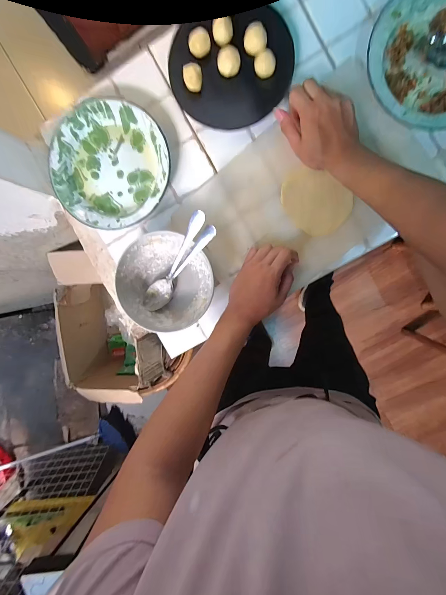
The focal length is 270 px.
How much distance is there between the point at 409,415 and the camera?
1.329 meters

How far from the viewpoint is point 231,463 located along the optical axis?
290 mm

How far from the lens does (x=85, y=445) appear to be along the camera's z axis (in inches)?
60.10

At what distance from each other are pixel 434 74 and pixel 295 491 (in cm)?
62.2

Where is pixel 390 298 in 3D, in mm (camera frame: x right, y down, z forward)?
(841, 3, 1345)

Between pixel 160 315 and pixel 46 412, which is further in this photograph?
pixel 46 412

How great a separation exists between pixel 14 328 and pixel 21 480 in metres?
0.868

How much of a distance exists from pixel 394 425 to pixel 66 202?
5.499ft

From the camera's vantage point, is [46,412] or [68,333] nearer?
[68,333]

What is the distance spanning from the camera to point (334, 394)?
0.497m

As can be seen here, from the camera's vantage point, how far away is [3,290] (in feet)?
2.621

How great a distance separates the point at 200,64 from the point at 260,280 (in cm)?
37.1

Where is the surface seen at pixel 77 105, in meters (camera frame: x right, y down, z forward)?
(-0.245, -0.324, 0.453)

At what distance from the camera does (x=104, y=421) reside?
1.542 meters

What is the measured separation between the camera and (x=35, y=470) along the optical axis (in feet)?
5.111

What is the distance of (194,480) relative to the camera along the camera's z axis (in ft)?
0.942

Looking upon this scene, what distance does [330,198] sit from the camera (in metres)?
0.458

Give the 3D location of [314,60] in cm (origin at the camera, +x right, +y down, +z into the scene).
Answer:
(15.2, -39.5, 44.7)

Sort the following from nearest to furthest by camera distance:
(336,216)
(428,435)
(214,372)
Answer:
(214,372), (336,216), (428,435)

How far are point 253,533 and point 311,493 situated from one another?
51 millimetres

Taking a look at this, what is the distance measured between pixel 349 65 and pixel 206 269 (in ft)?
1.347

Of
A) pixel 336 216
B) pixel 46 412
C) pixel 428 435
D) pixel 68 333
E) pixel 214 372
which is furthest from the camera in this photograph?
pixel 46 412
